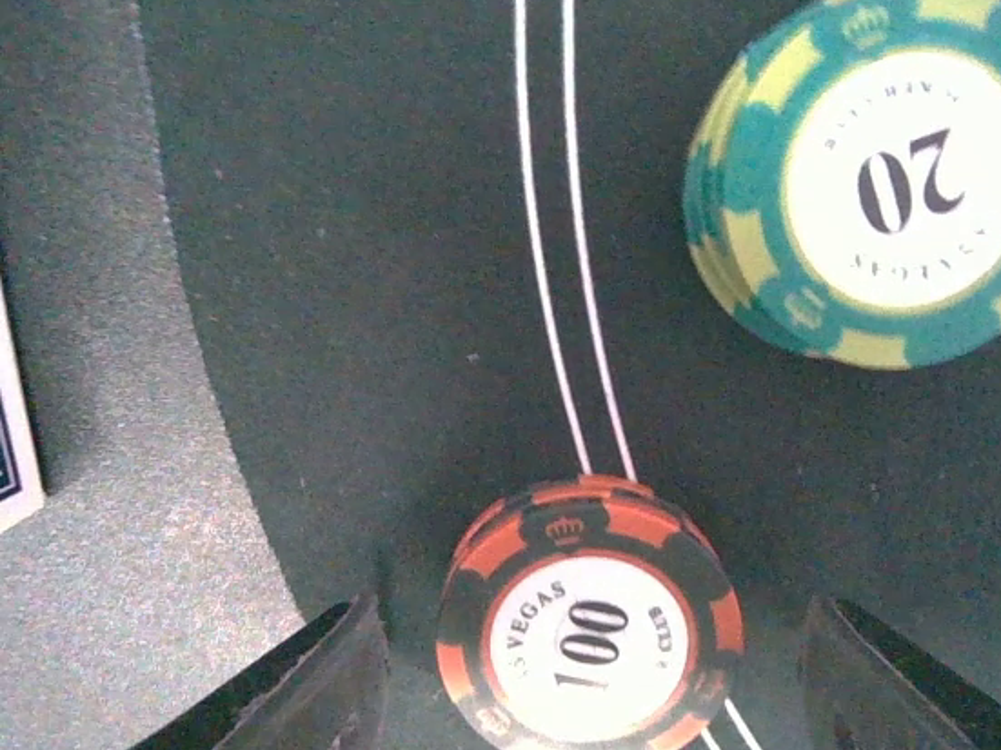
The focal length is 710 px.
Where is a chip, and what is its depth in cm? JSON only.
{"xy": [591, 636], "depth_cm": 9.1}
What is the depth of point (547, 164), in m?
0.087
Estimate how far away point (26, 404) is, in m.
0.094
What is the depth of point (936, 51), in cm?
7.1
